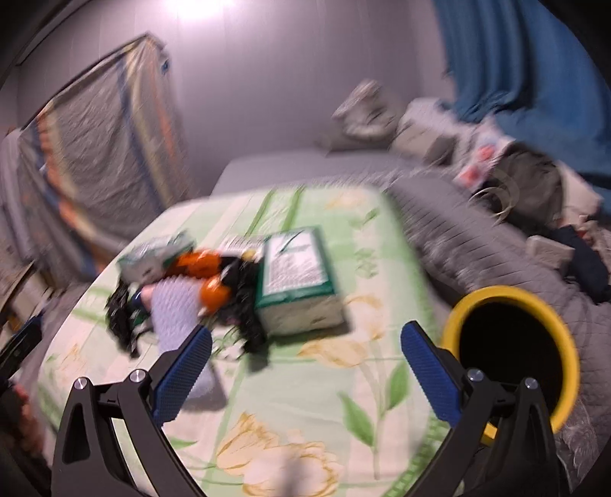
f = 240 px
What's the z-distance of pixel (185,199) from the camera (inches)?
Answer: Approx. 54.8 in
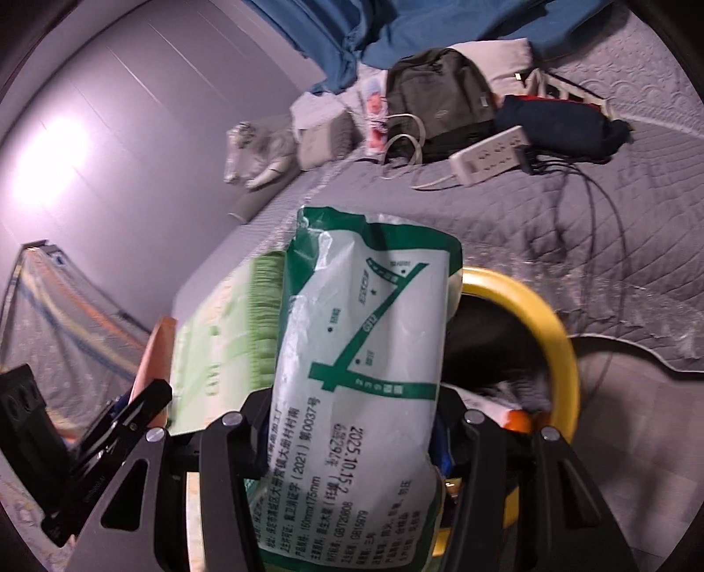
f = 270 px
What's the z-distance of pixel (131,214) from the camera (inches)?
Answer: Approx. 54.8 in
